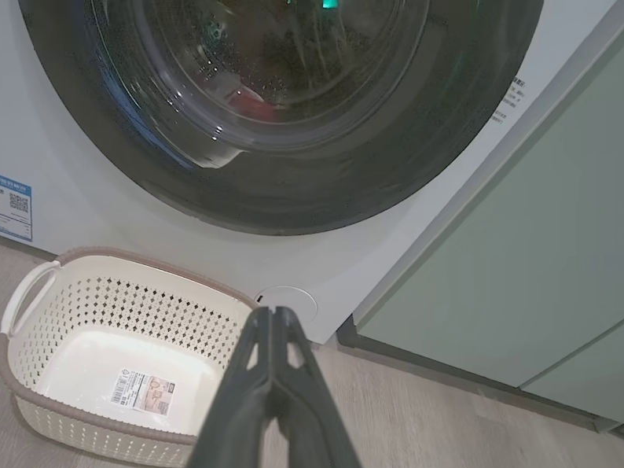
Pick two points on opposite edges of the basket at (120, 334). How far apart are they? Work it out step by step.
Physical span: about 24.3 cm
Opposite edges: (75, 447), (150, 260)
Span in the image = sqrt((150 - 75)^2 + (447 - 260)^2) = 201 px
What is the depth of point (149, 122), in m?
0.435
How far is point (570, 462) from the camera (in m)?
0.857
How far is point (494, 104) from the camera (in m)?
0.386
